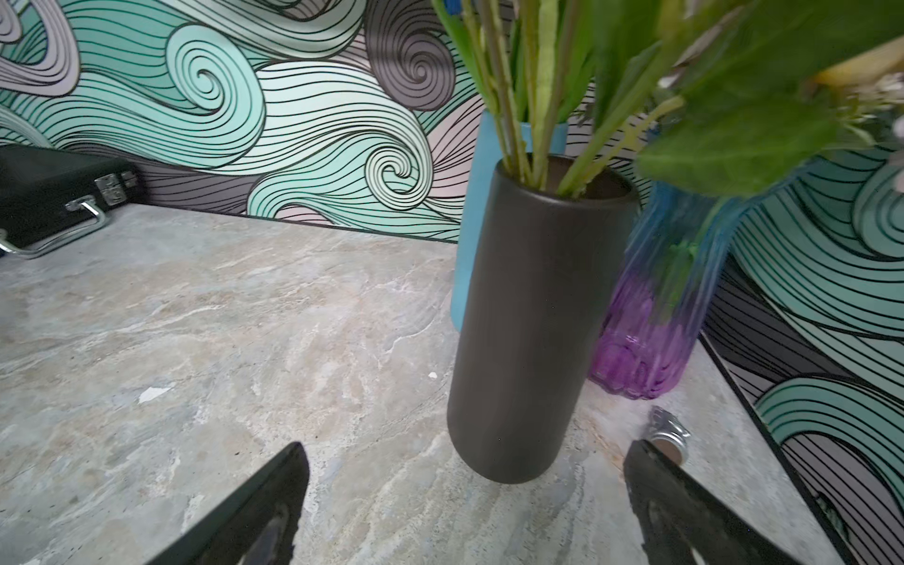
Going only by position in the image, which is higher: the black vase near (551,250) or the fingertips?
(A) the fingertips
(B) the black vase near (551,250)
(B)
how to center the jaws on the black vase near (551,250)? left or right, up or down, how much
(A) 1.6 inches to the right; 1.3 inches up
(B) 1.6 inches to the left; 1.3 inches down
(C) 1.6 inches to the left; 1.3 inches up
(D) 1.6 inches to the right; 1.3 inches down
(A)
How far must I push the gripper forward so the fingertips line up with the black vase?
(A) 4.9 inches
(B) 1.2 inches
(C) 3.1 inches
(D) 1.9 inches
(C)
